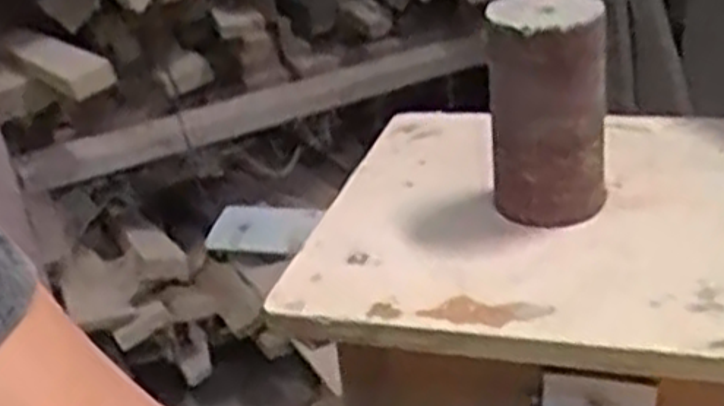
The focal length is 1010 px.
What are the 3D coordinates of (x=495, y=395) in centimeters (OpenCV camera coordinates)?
(5.3, 7.7, 40.0)

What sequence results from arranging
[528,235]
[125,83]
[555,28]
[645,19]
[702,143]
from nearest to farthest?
[555,28]
[528,235]
[702,143]
[645,19]
[125,83]

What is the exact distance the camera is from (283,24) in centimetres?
141.4

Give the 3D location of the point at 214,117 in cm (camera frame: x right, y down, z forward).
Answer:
(-19.4, -11.2, 132.5)

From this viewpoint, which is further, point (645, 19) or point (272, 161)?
point (272, 161)

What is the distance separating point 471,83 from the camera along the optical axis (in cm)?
119.1

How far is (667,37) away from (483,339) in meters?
0.87

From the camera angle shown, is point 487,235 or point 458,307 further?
point 487,235

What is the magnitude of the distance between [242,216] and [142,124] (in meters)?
0.64

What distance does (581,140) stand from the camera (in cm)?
39.0

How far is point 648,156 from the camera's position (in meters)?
0.43

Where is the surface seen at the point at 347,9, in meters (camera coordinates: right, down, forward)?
(-0.020, -0.262, 1.360)

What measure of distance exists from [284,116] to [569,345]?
3.559 ft

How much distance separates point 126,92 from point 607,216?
38.72 inches

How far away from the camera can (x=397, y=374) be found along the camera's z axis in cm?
42.3

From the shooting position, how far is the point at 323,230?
0.43 metres

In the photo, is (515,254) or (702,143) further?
(702,143)

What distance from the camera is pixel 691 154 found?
453mm

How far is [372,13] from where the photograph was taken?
1.33 m

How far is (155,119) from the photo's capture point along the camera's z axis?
4.225ft

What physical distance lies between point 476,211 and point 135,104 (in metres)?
0.93

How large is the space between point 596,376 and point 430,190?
119 millimetres

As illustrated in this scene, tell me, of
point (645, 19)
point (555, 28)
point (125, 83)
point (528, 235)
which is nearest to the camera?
point (555, 28)
